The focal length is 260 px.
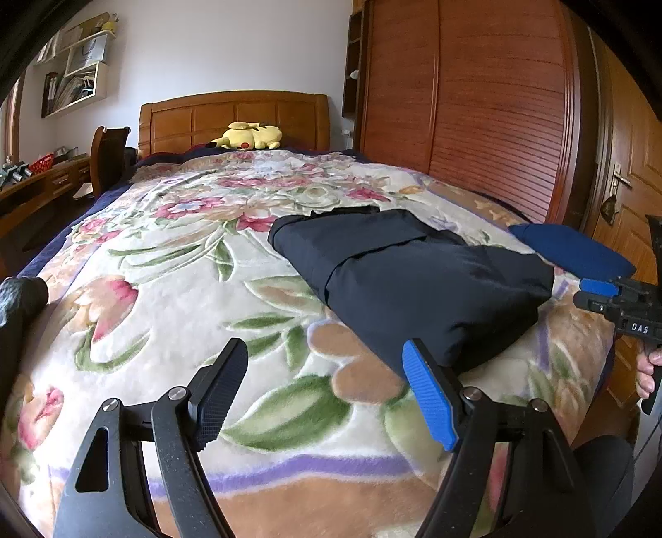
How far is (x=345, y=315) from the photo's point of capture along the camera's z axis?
245 mm

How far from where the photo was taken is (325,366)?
0.682 feet

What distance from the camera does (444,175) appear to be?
97.7 centimetres

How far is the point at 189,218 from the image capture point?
1.636 feet

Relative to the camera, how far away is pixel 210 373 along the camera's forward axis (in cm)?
8.1

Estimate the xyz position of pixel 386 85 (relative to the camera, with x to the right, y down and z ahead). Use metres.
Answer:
(0.342, -1.113, 1.139)

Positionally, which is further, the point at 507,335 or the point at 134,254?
the point at 134,254

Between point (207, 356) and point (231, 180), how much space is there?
0.83 metres

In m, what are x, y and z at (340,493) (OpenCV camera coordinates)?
(0.008, 0.124, 0.109)

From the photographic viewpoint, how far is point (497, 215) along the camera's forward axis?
60.7 centimetres

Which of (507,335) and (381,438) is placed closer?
(381,438)

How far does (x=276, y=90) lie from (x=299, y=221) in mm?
1688

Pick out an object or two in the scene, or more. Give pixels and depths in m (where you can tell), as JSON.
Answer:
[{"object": "floral bedspread", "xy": [165, 269], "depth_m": 0.320}, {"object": "folded black garment", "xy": [413, 282]}, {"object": "yellow plush toy", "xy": [248, 136], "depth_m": 1.324}, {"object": "wooden wardrobe", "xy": [476, 103], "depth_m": 0.706}]

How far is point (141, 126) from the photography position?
1137mm

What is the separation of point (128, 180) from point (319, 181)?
3.290 feet

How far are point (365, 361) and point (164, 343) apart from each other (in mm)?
193

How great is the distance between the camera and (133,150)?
1154mm

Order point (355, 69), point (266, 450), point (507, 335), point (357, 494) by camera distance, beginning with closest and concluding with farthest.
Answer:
1. point (357, 494)
2. point (266, 450)
3. point (507, 335)
4. point (355, 69)
